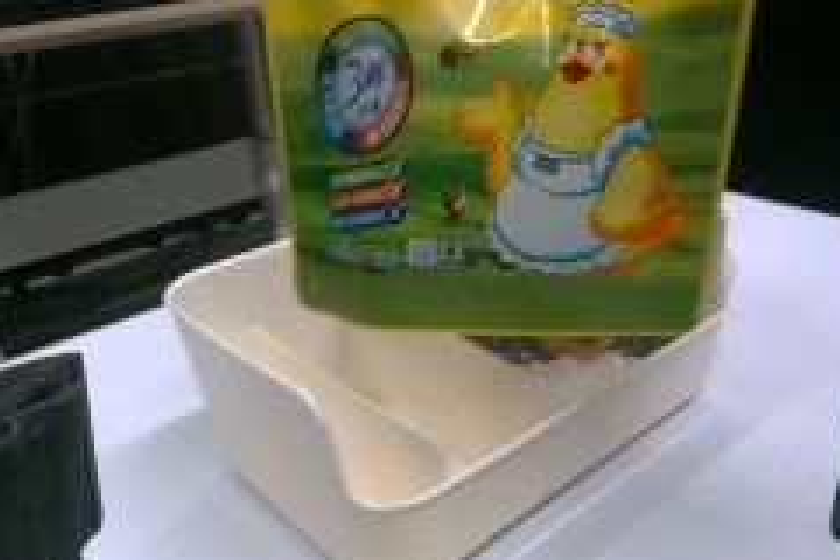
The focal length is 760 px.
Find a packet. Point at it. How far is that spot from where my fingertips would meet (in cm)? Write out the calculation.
Where the fingertips would meet: at (460, 411), depth ≈ 11.4 cm
Packet: at (505, 71), depth ≈ 23.6 cm
Ahead = object depth - fingertip depth = 23.6 - 11.4 = 12.2 cm
Right of the fingertips ≈ 2.5 cm
Down from the fingertips ≈ -9.8 cm
Distance = √(ahead² + right² + down²) = √(12.2² + 2.5² + (-9.8)²) = 15.8 cm
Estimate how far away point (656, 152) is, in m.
0.236
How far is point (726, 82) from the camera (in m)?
0.223
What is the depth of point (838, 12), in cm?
101.5
